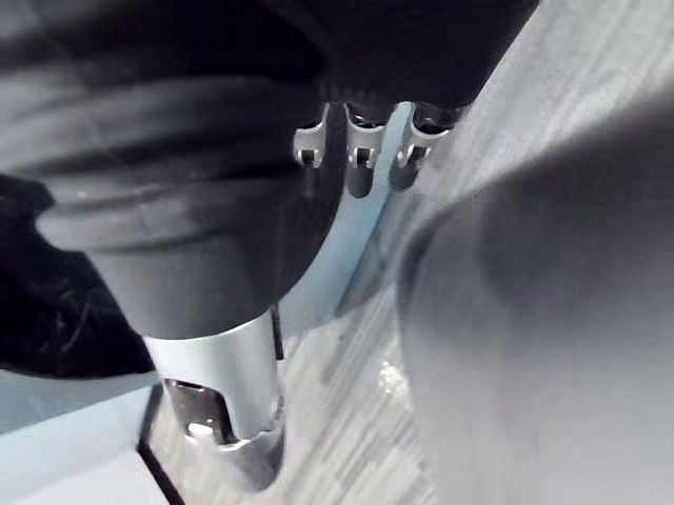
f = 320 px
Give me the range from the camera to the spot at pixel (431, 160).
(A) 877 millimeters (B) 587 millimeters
(B) 587 millimeters
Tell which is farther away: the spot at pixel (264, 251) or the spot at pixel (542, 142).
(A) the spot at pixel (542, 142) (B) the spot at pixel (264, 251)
(A) the spot at pixel (542, 142)
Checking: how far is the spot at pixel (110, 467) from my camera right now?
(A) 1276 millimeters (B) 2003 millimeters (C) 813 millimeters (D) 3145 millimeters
(A) 1276 millimeters
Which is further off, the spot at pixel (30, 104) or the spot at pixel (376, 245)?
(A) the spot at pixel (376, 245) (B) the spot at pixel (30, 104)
(A) the spot at pixel (376, 245)
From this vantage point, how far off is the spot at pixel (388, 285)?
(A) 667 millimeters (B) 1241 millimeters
(A) 667 millimeters
